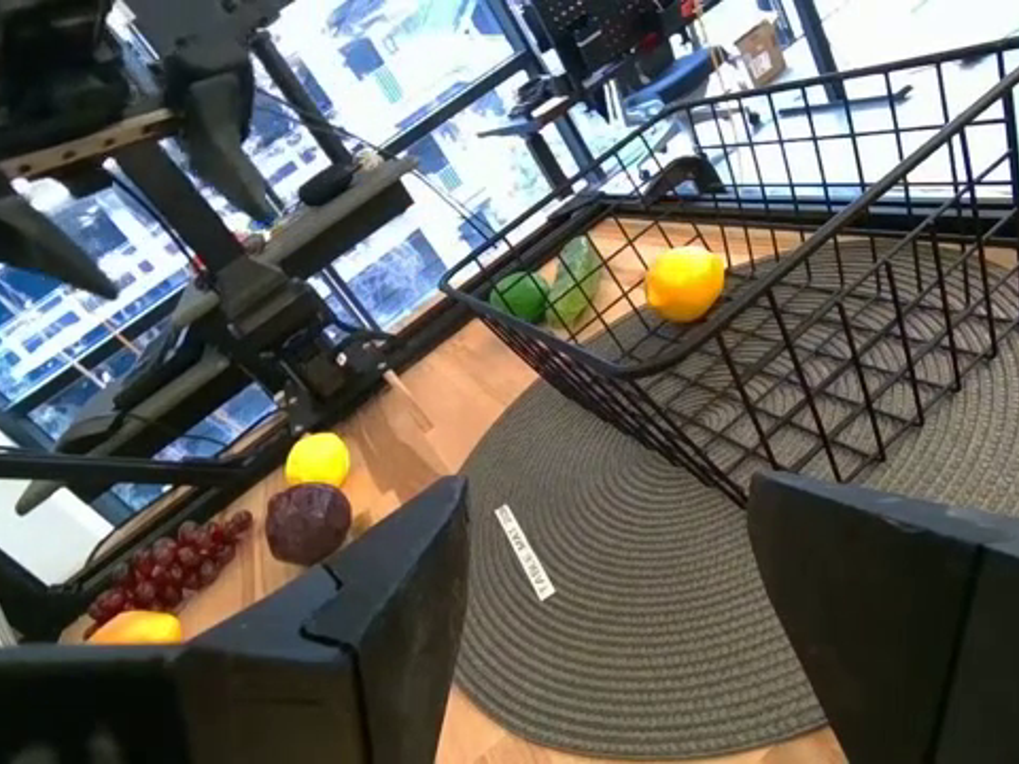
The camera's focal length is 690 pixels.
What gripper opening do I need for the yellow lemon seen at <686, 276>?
The yellow lemon seen at <686, 276>: about 5.4 cm.
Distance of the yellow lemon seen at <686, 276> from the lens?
I'd estimate 48.4 cm.
